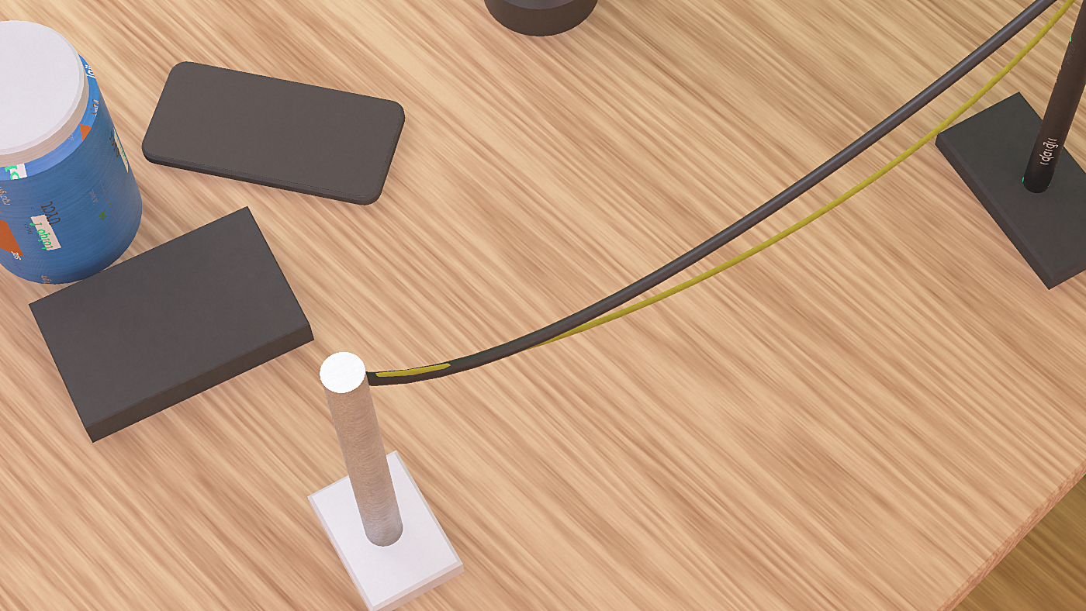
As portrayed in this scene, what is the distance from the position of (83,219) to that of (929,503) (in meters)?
0.469

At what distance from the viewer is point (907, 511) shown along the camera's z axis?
3.518 feet

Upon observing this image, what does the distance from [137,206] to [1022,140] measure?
49.5 centimetres

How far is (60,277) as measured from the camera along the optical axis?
3.731 ft

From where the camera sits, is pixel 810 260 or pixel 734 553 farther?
pixel 810 260

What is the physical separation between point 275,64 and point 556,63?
165 mm

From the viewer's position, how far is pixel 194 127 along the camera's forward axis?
3.889 ft

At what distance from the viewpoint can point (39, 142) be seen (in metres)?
1.033

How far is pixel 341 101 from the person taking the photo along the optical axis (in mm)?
1191

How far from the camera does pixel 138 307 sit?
111.8 centimetres

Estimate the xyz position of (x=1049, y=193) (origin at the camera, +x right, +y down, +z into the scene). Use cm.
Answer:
(27.9, -6.2, 114.1)

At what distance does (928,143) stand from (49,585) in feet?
1.770

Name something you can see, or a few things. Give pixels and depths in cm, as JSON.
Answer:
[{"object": "box", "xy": [171, 323], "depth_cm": 111.3}]

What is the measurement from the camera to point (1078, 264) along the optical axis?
1121mm

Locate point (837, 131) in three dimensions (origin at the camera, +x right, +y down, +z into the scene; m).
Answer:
(0.168, -0.099, 1.181)

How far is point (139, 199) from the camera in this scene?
1158mm

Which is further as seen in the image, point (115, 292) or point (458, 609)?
point (115, 292)

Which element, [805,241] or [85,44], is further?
[85,44]
